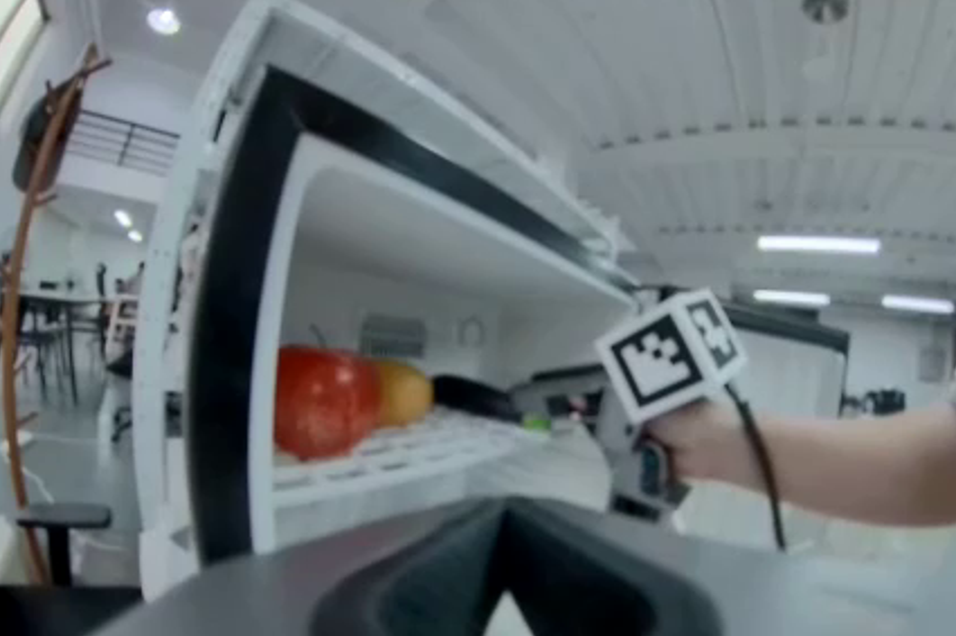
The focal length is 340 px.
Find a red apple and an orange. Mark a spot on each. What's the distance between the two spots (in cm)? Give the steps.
Red apple: at (327, 401), depth ≈ 18.0 cm
Orange: at (403, 396), depth ≈ 26.6 cm
Offset across the image ≈ 2.5 cm
Depth offset = 26.6 - 18.0 = 8.6 cm
Straight-line distance = sqrt(offset across the image^2 + depth offset^2) = sqrt(2.5^2 + 8.6^2) = 9.0 cm
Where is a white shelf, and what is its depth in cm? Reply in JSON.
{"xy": [376, 455], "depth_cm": 21.8}
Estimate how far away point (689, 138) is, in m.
2.133
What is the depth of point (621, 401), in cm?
22.8
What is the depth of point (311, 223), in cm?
18.8
